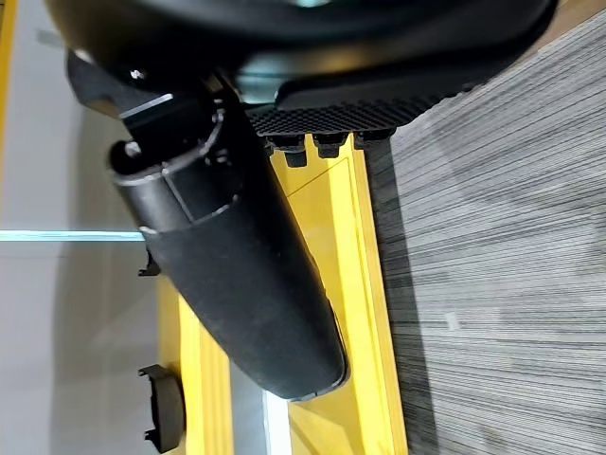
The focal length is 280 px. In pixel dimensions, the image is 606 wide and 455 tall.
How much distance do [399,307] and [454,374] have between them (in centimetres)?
21.3

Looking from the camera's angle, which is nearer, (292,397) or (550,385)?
(292,397)

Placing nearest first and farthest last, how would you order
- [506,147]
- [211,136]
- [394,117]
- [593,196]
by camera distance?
[211,136] → [394,117] → [593,196] → [506,147]

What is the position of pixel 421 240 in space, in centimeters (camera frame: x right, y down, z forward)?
(34.1, 1.4, 80.3)

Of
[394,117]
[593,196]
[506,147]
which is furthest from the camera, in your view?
[506,147]

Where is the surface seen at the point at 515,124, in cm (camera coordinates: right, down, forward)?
(47.2, -24.2, 62.5)

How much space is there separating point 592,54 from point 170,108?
31.50 inches

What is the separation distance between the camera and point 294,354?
0.10 metres

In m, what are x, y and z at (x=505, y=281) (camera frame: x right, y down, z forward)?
(0.453, 0.102, 0.631)

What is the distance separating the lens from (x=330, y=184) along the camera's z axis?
32.36 inches

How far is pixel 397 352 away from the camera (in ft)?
2.80

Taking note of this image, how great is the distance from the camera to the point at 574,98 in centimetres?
54.1

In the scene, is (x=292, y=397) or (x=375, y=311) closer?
(x=292, y=397)

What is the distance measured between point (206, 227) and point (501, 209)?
2.466 ft

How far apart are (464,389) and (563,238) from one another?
16.14 inches

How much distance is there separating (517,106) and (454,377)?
0.65 m

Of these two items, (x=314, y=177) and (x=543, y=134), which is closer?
(x=543, y=134)

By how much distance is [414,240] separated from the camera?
32.40 inches

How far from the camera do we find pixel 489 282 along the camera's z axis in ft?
2.16

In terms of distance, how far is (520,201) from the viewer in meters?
0.61

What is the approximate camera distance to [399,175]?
0.87m

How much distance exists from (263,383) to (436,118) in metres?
0.86

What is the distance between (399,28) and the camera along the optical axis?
48 millimetres
